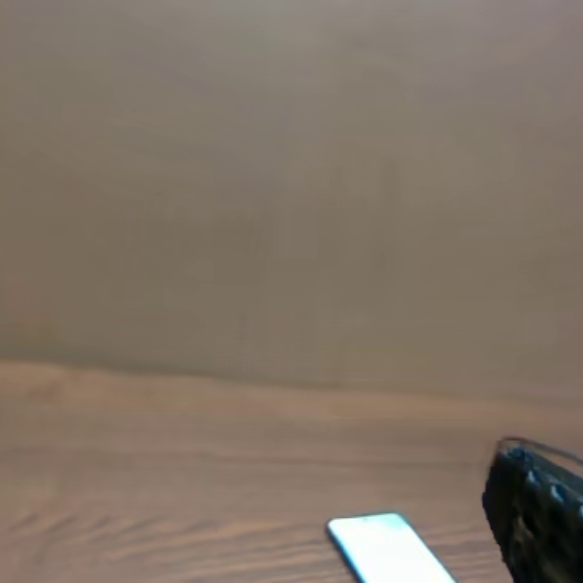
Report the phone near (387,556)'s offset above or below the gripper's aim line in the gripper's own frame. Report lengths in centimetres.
It's 29.8 cm down.
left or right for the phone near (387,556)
Right, that's it.
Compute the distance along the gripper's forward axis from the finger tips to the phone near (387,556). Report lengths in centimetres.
Estimated 21.0 cm.
